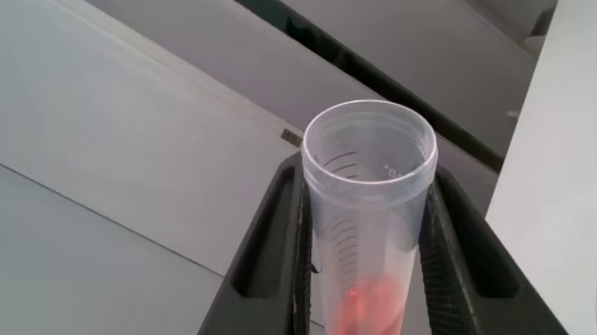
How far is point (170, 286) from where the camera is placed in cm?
100.6

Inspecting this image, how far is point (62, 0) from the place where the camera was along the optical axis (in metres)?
0.817

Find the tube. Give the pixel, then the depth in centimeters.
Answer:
(366, 237), 10.6 centimeters

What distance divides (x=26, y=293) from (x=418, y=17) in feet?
4.777

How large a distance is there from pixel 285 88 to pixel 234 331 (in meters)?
1.027

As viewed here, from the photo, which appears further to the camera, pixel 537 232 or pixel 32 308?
pixel 32 308

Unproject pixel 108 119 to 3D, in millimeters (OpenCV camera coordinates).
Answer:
(-402, -100, 900)

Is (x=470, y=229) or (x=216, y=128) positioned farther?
(x=216, y=128)

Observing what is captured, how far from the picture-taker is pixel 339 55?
1.505m

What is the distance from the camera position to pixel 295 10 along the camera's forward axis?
143.1cm

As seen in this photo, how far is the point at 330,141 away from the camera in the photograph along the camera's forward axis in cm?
11.8

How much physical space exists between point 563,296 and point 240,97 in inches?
27.09

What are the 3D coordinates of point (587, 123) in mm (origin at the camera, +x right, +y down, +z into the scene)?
(255, -39, 347)

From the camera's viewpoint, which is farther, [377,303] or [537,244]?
[537,244]

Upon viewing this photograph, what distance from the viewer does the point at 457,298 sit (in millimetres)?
80

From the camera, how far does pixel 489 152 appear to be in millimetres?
1604

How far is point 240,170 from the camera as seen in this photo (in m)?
0.902

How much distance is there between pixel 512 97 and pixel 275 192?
171.5 cm
